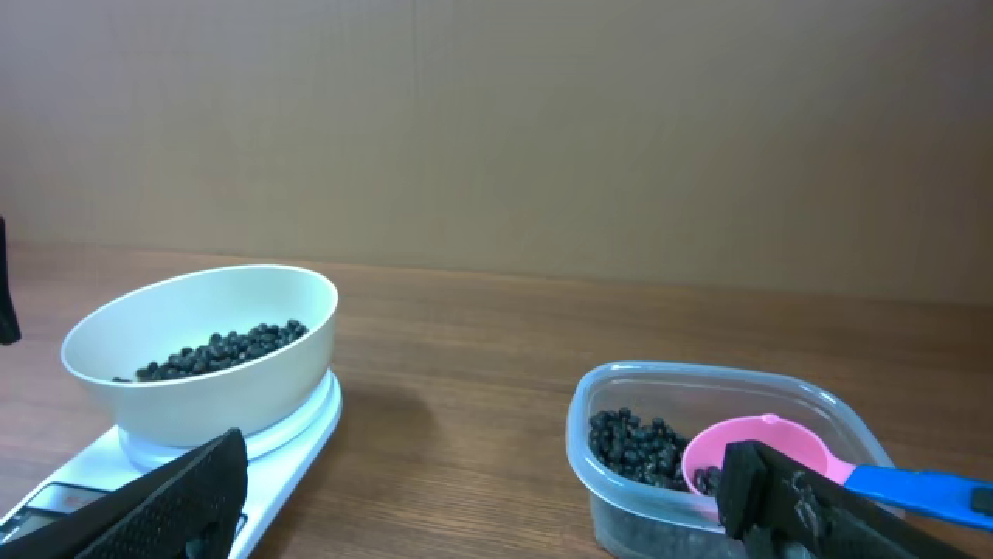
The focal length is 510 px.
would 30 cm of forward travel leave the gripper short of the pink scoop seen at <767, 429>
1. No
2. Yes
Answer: 1
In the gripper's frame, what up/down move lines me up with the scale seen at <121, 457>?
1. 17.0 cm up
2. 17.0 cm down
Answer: 2
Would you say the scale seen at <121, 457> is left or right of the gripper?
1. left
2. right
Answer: 1
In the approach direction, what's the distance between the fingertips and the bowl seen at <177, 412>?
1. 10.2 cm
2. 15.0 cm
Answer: 2
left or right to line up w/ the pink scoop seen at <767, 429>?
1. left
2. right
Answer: 2
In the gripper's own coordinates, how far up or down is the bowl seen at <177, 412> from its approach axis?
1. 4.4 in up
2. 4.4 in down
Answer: 2
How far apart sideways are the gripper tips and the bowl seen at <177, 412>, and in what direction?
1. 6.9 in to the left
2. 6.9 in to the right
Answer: 1
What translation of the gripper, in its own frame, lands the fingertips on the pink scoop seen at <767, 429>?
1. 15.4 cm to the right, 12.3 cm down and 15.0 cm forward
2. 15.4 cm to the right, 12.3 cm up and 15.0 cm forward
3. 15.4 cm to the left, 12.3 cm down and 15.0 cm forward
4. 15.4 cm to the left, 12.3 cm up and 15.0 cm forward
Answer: 1
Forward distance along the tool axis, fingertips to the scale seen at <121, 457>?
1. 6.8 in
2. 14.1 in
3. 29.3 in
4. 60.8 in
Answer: 1
